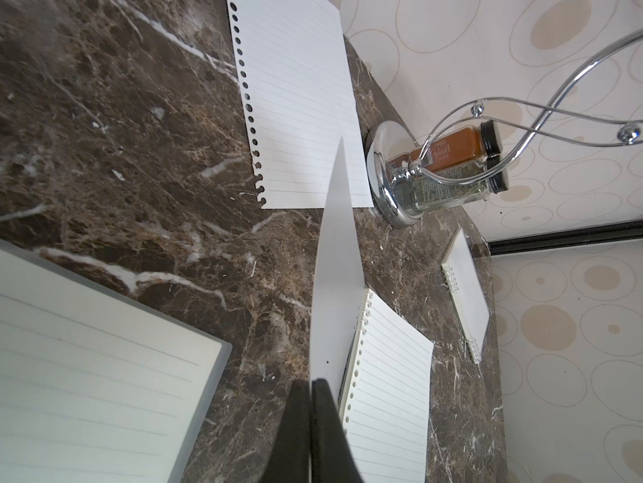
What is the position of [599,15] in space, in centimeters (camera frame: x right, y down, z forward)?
(34.5, -26.3, 35.5)

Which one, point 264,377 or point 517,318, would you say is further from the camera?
point 517,318

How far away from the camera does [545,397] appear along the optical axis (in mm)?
654

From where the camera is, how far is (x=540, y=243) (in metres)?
0.76

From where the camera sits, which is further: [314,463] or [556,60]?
[556,60]

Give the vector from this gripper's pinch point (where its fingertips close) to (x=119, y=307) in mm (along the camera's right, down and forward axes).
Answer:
(-103, -17, 43)

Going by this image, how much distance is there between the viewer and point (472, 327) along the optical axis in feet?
1.78

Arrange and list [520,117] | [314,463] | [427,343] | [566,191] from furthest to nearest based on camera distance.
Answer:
[566,191] → [520,117] → [427,343] → [314,463]

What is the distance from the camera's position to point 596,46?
38.3cm

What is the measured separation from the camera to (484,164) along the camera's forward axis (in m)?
0.35

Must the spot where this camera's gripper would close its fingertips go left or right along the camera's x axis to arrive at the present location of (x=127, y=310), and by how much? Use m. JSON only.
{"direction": "left", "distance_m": 0.100}

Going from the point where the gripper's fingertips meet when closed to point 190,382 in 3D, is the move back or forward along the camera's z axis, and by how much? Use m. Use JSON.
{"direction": "forward", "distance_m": 0.061}

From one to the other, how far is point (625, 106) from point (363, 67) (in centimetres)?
41.8

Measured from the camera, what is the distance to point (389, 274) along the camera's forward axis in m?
0.36

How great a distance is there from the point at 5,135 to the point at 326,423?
0.599 ft

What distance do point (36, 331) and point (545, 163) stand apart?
29.85 inches

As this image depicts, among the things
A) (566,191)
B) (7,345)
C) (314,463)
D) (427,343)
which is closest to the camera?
(314,463)

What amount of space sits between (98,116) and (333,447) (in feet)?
0.63

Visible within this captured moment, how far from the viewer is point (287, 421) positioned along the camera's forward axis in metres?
0.07

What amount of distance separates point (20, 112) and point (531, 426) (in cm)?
93.8

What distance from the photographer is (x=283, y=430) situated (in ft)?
0.23

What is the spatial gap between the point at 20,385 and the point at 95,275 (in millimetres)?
51

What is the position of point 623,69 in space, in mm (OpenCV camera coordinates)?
(424, -226, 404)

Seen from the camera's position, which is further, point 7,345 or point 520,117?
point 520,117

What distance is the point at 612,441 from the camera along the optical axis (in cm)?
57.2

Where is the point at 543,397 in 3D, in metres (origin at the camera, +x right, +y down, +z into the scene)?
(0.513, 0.338, 0.657)

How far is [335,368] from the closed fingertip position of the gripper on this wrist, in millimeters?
171
